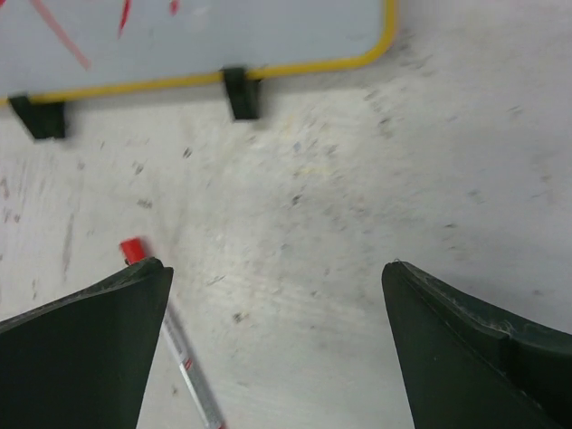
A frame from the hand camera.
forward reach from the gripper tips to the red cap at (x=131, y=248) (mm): 69
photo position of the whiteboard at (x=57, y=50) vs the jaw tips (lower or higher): higher
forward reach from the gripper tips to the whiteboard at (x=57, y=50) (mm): 128
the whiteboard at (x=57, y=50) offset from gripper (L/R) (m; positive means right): -0.122
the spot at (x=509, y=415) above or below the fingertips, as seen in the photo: below
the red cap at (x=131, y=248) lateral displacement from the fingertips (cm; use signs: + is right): -9.7
